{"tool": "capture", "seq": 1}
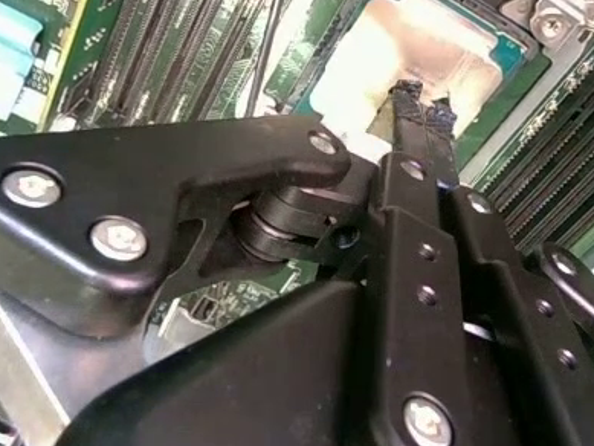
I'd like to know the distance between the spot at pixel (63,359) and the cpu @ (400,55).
about 11.7cm
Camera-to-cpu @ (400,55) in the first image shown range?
about 15.6cm
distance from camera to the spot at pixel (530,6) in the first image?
about 14.9cm
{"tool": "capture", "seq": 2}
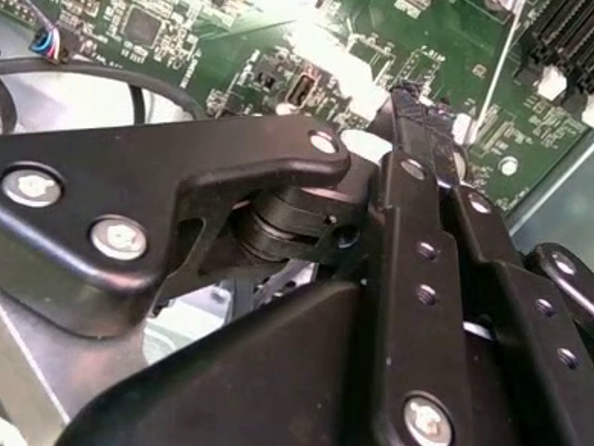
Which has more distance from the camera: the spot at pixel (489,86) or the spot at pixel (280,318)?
the spot at pixel (489,86)
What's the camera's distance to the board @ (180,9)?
about 21.0cm
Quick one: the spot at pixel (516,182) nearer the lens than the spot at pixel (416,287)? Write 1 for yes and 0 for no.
0
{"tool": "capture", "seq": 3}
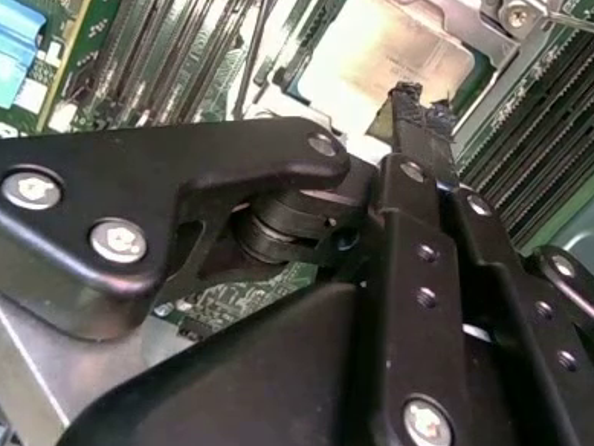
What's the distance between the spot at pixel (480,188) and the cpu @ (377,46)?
about 6.5cm
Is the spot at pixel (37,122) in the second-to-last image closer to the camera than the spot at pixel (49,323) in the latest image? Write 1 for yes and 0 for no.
0
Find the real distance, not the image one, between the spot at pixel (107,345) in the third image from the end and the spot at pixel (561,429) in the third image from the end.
about 5.4cm
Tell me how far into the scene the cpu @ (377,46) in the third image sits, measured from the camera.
about 17.2cm
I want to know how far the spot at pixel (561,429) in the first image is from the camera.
about 7.1cm
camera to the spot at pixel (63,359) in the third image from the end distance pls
about 7.0cm
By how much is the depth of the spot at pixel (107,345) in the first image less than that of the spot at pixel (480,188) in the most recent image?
13.1cm
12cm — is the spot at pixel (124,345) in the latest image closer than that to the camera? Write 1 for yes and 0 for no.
1
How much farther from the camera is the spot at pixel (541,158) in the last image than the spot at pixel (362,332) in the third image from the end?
11.8cm
